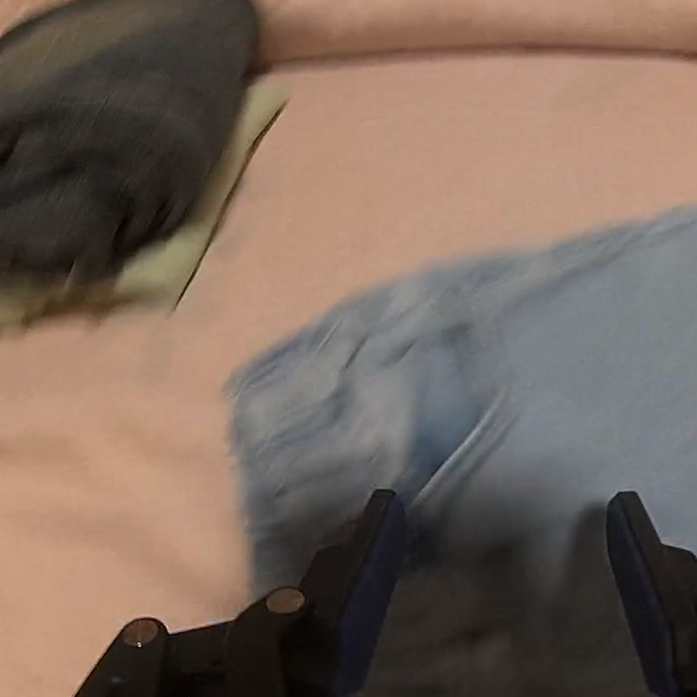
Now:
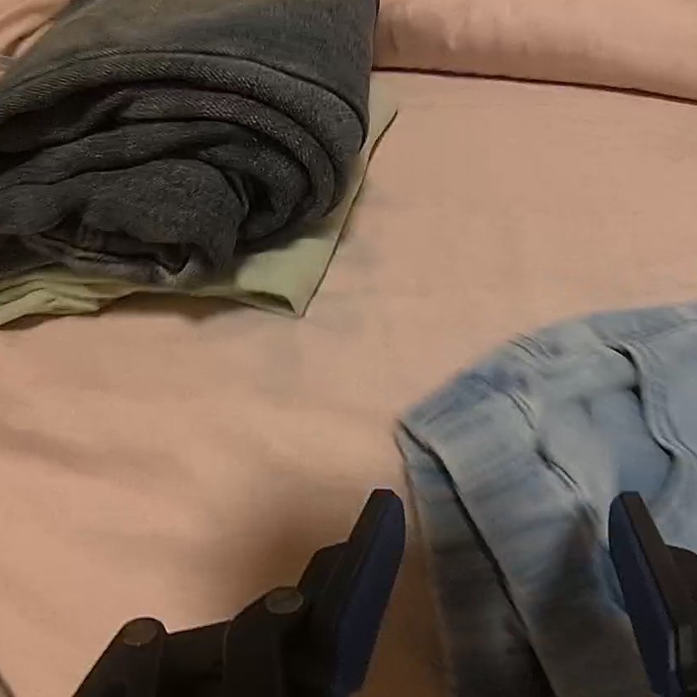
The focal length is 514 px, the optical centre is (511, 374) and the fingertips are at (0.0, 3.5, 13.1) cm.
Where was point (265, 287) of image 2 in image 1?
[139, 287]
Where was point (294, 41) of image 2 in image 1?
[144, 68]
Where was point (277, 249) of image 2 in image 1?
[152, 252]
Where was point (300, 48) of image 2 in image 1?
[150, 71]
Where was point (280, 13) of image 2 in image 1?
[139, 43]
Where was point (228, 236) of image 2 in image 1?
[99, 247]
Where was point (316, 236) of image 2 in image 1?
[187, 234]
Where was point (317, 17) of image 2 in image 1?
[171, 40]
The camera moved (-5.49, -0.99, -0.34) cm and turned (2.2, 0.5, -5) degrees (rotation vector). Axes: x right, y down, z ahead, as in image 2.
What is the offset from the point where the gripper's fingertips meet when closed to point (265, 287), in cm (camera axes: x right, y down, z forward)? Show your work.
Match in image 1: (139, 287)
Lens distortion: too large to triangulate
Depth by eye ≈ 16.0 cm
Right of the camera ≈ -8.5 cm
Down from the camera ≈ -3.0 cm
From the fingertips = (right, down, depth) − fingertips = (-8.5, -3.0, 16.0) − (0.0, 3.5, 13.1) = (-8.5, -6.5, 2.9) cm
Is that point where the fingertips would close? no
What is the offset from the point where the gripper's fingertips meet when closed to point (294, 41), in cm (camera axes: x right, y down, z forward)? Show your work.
Match in image 1: (144, 68)
Lens distortion: too large to triangulate
Depth by eye ≈ 13.8 cm
Right of the camera ≈ -7.5 cm
Down from the camera ≈ -11.5 cm
From the fingertips = (right, down, depth) − fingertips = (-7.5, -11.5, 13.8) − (0.0, 3.5, 13.1) = (-7.5, -15.0, 0.7) cm
Is that point where the fingertips would close? no
